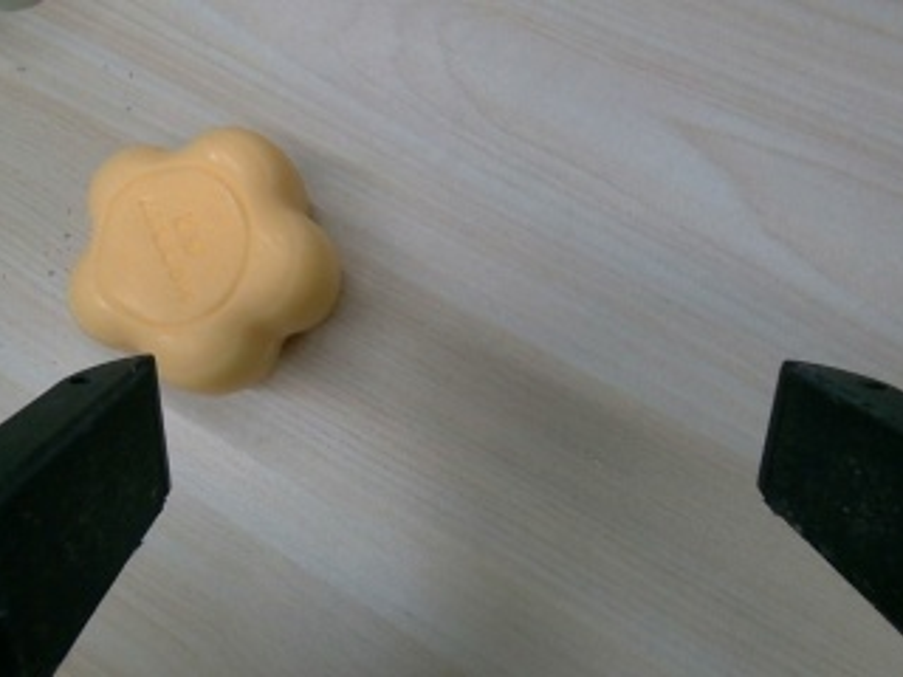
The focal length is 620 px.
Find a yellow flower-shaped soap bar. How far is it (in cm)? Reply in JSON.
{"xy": [204, 280], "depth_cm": 13.7}
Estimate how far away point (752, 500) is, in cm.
14.7
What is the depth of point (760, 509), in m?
0.147
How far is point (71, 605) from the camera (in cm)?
6.8
